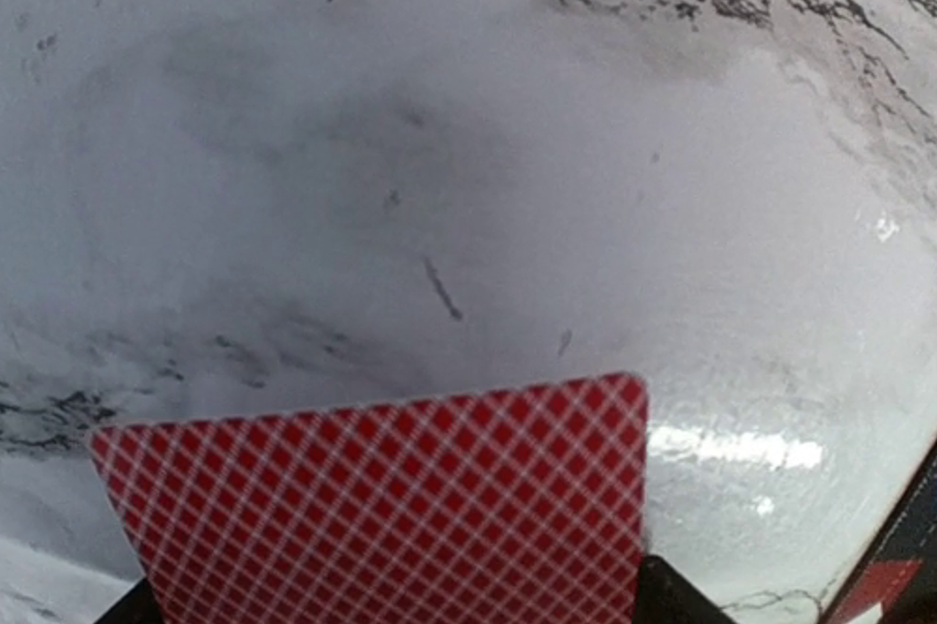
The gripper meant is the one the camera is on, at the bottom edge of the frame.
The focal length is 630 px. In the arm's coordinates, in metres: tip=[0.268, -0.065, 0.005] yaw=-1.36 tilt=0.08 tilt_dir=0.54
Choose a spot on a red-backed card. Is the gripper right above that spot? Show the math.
Red-backed card: at (422, 551)
Going straight down, the gripper lands at: (409, 598)
Offset right in the picture: about 0.002 m
Offset up in the picture: about 0.014 m
Picture right, in the arm's axes = (cos(yaw), sin(yaw)) = (cos(-1.36), sin(-1.36)) = (0.209, -0.978)
Picture up, in the arm's axes = (-sin(yaw), cos(yaw)) = (0.978, 0.209)
Move = offset right * picture right + offset up * picture up = 0.002 * (0.209, -0.978) + 0.014 * (0.978, 0.209) = (0.014, 0.001) m
Goal = tip + move = (0.268, -0.065) + (0.014, 0.001) = (0.282, -0.064) m
Distance to move = sqrt(0.014^2 + 0.001^2) = 0.014 m
Lined up (within 0.02 m)? 0.014 < 0.02, so yes
